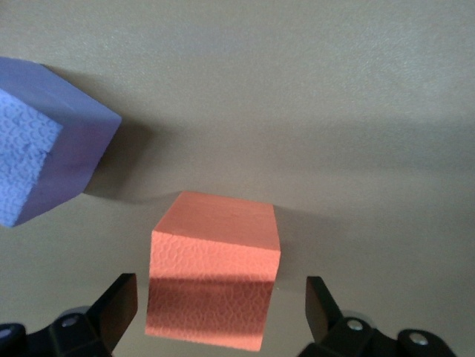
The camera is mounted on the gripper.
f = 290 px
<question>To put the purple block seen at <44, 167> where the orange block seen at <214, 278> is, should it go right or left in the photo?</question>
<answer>right</answer>
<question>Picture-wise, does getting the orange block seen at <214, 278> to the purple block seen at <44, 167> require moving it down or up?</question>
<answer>up</answer>
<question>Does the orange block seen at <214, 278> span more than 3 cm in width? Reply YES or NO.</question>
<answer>YES</answer>
